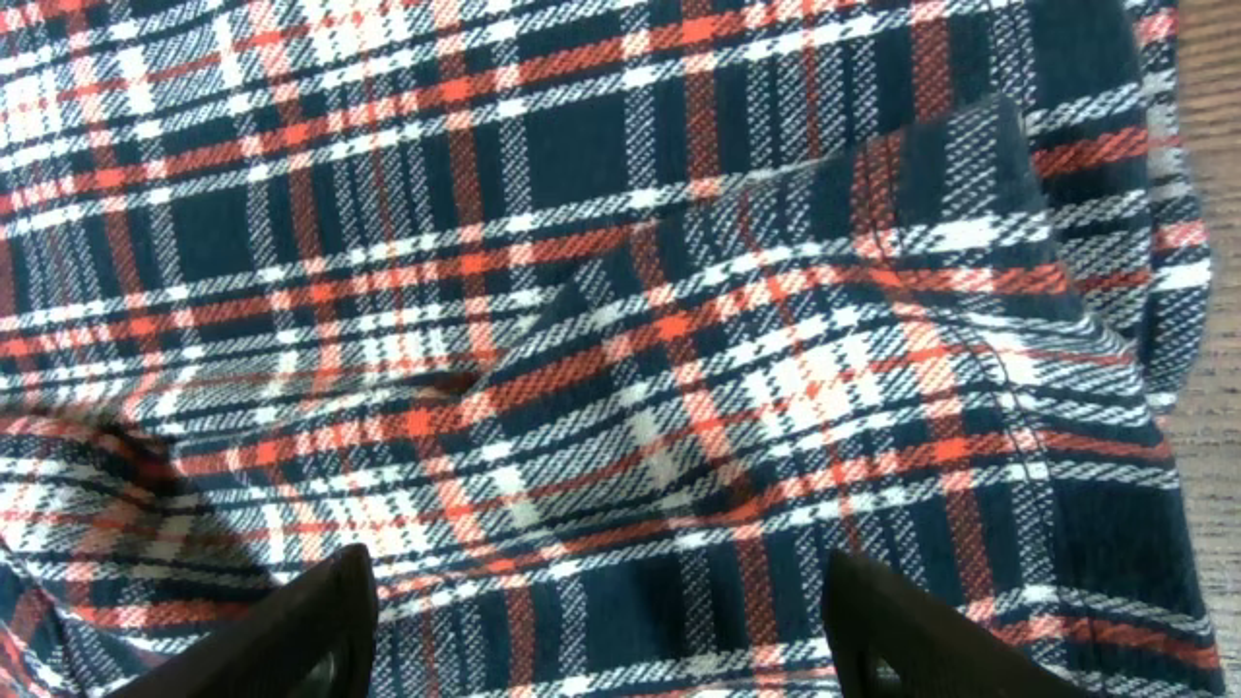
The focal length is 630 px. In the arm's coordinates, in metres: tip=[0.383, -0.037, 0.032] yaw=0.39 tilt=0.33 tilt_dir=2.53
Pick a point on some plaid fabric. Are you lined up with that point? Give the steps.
Plaid fabric: at (528, 291)
Spot straight below the gripper: (636, 516)
Gap right in the picture ≈ -0.025 m
Gap up in the picture ≈ 0.041 m
Picture right, in the arm's axes = (cos(yaw), sin(yaw)) = (cos(0.39), sin(0.39)) = (0.925, 0.380)
Picture up, in the arm's axes = (-sin(yaw), cos(yaw)) = (-0.380, 0.925)
Move = gap right * picture right + gap up * picture up = -0.025 * (0.925, 0.380) + 0.041 * (-0.380, 0.925) = (-0.039, 0.028) m
Goal = tip + move = (0.383, -0.037) + (-0.039, 0.028) = (0.344, -0.009) m
Length of the move = sqrt((-0.039)^2 + 0.028^2) = 0.048 m
Lined up (within 0.02 m)? 0.048 >= 0.02, so no
